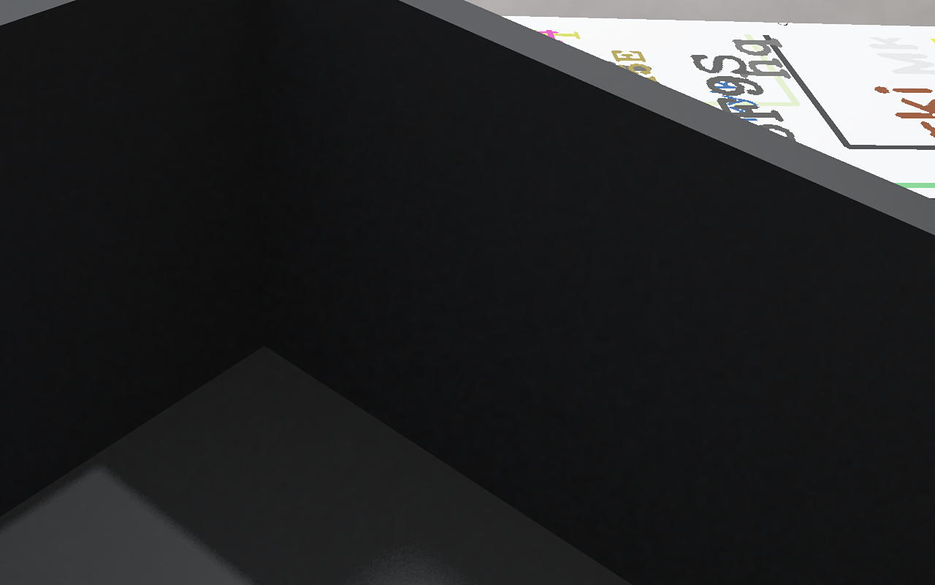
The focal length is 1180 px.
- the surface at <517, 466> camera depth (metres): 0.28
- the surface at <898, 223> depth from viewpoint (metres): 0.19
- the surface at <631, 431> z distance from camera (metres): 0.25
- the surface at <268, 339>-the surface at <655, 410> closer to camera: surface at <655, 410>
- camera range to the surface at <104, 4> (metres): 0.23
- lens-to-surface at <500, 215> distance (metres): 0.25
- d(the surface at <655, 410>, the surface at <268, 339>) (metres): 0.12
